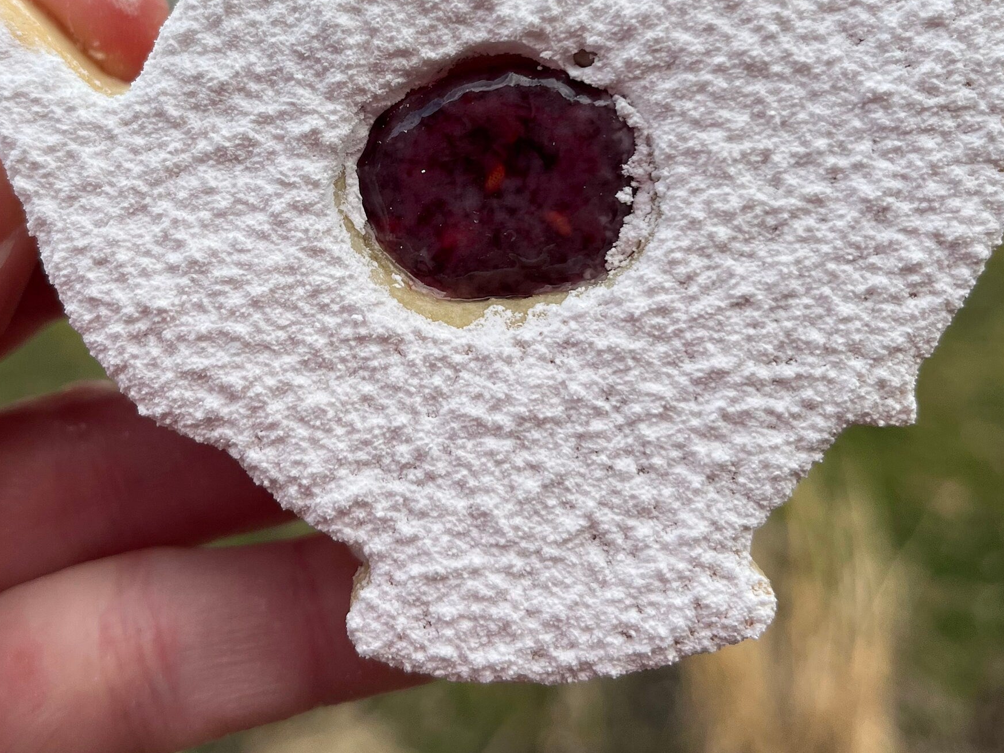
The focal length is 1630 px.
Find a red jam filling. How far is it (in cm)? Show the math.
Position in the image: (497, 179)
Edge pixels: (362, 196), (634, 151)
Size in the image = sqrt((634 - 362)^2 + (196 - 151)^2) = 276 px
True size ≈ 2.2 cm
Distance = focal length * true size / size in the image = 1630 * 2.2 / 276 = 13.0 cm
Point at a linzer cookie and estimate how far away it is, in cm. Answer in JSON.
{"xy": [519, 189], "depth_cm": 12.8}
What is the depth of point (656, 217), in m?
0.129
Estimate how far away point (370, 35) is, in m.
0.125
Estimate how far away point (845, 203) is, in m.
0.126
